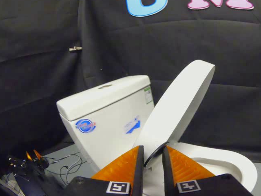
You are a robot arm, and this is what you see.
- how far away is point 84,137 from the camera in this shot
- 0.288 metres
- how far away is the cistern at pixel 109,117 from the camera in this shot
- 0.336 metres
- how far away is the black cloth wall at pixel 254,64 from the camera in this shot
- 0.360 metres
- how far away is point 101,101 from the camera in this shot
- 0.312 metres
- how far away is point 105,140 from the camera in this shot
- 0.331 metres
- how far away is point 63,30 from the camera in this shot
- 0.734 metres
